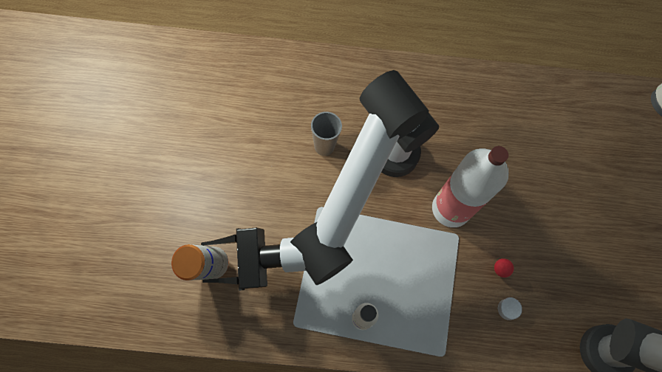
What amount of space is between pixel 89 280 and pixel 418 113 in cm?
74.6

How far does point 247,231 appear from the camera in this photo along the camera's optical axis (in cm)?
102.0

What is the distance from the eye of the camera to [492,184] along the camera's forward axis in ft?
3.137

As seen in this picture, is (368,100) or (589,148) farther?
(589,148)

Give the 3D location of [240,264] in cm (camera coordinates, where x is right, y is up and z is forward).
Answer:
(-16.9, -14.7, 101.3)

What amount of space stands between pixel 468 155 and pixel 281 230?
428 millimetres

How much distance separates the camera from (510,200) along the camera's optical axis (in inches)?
47.93

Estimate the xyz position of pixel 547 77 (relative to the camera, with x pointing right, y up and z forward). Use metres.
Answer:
(0.533, 0.268, 1.331)

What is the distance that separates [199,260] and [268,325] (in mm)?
216

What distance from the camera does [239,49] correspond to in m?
1.313

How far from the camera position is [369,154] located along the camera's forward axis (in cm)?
93.1

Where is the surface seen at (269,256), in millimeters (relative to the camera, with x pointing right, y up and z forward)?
(-115, -131, 1005)

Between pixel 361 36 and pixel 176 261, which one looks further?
pixel 361 36

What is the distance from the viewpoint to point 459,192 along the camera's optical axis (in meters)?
1.021

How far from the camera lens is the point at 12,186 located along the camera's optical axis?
1.170 meters

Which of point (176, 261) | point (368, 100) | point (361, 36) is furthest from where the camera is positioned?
point (361, 36)

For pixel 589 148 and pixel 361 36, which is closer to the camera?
pixel 589 148

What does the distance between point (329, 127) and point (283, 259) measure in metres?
0.345

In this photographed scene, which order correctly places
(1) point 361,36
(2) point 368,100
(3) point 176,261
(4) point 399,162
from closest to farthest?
(2) point 368,100 → (3) point 176,261 → (4) point 399,162 → (1) point 361,36

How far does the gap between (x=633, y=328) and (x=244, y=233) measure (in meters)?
0.721

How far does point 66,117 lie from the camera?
48.43 inches

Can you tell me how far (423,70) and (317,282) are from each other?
24.57 inches

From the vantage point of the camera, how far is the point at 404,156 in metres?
1.166
